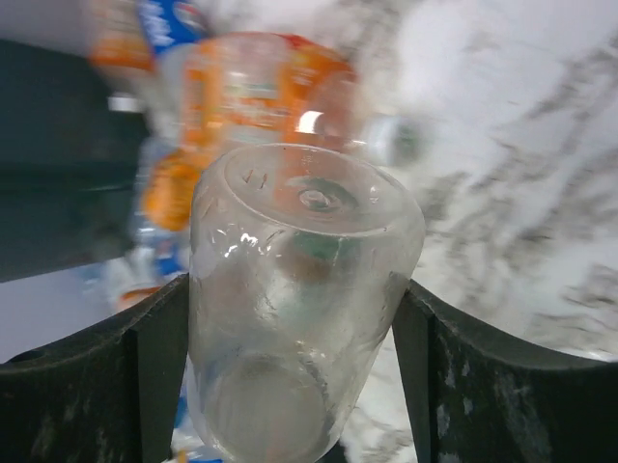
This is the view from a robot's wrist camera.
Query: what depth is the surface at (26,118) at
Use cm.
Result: 44.0 cm.
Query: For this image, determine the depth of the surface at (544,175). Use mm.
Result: It's roughly 182 mm from the lens.
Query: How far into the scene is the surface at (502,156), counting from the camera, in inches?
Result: It's about 7.7 in away.
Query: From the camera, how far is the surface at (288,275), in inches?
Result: I'd estimate 4.3 in.
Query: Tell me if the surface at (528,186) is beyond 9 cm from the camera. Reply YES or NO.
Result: YES
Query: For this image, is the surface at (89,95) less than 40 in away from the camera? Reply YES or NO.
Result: YES
